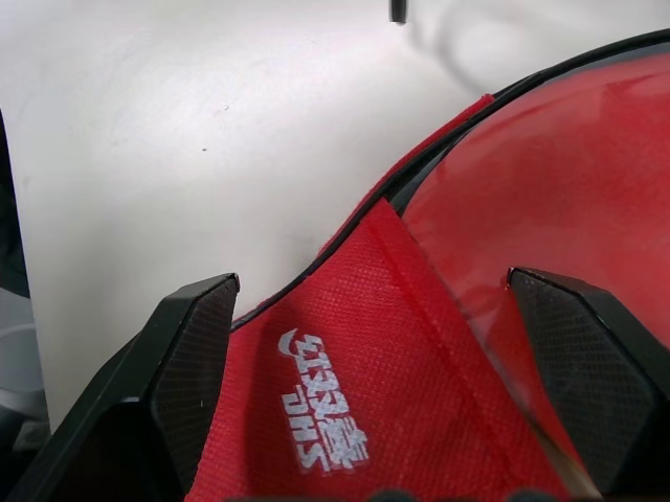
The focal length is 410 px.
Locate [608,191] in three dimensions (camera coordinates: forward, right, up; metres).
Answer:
(0.103, 0.070, 0.015)

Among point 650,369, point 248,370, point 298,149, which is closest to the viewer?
point 650,369

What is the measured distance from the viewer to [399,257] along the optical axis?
112 millimetres

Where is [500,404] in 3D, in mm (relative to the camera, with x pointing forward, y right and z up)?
(90, 37, -33)

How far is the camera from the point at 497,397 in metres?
0.090

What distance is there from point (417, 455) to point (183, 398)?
0.051 meters

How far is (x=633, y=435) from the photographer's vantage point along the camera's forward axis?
2.44 inches

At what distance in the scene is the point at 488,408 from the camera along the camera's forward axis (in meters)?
0.091

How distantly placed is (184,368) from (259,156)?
0.404 feet

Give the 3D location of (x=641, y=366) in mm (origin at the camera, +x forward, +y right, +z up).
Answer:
(60, 46, -17)

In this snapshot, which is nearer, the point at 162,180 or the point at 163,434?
the point at 163,434

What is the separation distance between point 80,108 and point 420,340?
0.220 metres

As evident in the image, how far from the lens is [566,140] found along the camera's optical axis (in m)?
0.113

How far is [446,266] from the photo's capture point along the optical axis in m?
0.105

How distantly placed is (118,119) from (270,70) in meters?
0.082

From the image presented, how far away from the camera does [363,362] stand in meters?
0.101

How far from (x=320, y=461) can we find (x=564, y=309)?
0.194ft

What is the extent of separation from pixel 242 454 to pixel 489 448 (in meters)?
0.054

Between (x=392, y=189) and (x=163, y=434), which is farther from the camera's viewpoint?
(x=392, y=189)

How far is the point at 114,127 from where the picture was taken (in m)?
0.206

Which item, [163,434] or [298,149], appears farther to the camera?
[298,149]

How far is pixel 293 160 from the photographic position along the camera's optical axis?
171 millimetres

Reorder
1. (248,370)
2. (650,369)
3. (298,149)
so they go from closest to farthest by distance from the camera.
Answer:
(650,369) → (248,370) → (298,149)
